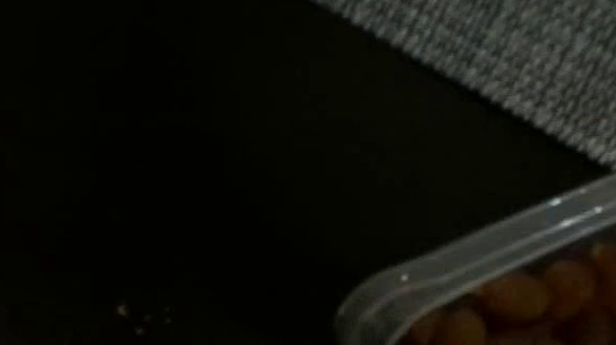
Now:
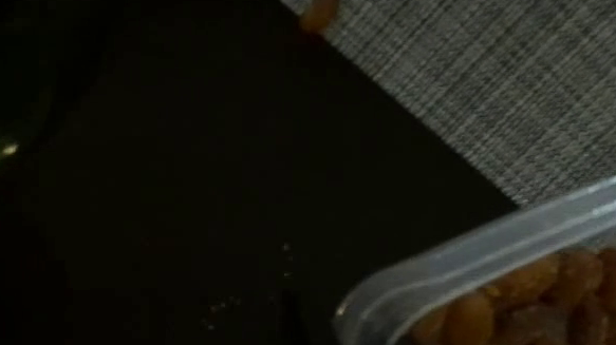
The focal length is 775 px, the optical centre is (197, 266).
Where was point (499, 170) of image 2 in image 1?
[462, 58]
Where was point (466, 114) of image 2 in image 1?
out of view
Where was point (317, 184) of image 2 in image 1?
[141, 167]
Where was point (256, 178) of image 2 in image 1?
[21, 182]
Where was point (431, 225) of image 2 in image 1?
[374, 201]
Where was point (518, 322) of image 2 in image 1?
moved
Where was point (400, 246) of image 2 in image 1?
[332, 256]
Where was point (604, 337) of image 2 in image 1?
moved
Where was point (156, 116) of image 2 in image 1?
out of view
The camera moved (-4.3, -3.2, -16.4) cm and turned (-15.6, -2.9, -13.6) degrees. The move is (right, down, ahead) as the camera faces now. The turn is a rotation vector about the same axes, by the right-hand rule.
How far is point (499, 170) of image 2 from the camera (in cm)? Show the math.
In image 1: (462, 58)
Lens distortion: small
Without the rotation = (462, 58) rotated by (15.6, 2.9, 13.6) degrees = (613, -111)
Shift in y = -111 - 170 = -281 px
Pixels from centre = -111 - 266 = -377 px
Depth = (focal length * move down - pixels from centre * move ahead) / shift = (775 * (-3.2) - (-377) * (-16.4)) / (-281) = (-2480 - 6182.8) / (-281) = -8662.8 / (-281) = 30.8 cm
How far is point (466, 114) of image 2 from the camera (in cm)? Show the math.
In image 1: out of view, so can't triangulate
Estimated depth: about 29.7 cm
